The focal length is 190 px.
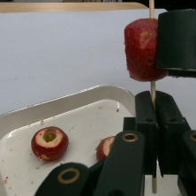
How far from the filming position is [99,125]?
0.206m

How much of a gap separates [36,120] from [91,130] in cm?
5.4

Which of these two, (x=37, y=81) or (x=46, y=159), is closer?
(x=46, y=159)

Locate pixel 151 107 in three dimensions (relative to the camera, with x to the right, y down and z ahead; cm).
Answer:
(2.3, 0.4, 8.2)

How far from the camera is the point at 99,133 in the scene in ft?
0.655

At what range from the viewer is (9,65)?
26.2cm

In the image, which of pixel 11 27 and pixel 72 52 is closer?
pixel 72 52

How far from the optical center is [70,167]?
6.1 centimetres

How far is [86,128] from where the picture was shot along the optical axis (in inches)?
7.97

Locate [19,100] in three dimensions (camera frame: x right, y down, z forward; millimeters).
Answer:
(-82, 2, 224)

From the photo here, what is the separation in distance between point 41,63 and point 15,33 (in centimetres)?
8.2

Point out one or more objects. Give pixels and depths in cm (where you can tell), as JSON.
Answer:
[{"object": "tray", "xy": [11, 123], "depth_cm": 19.0}, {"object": "thin pale wooden skewer", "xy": [150, 3]}]

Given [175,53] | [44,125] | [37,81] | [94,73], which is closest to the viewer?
[175,53]

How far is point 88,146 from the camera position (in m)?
0.188

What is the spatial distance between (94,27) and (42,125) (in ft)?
0.794

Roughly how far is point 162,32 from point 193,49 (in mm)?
13

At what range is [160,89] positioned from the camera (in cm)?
26.8

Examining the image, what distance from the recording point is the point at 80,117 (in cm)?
21.2
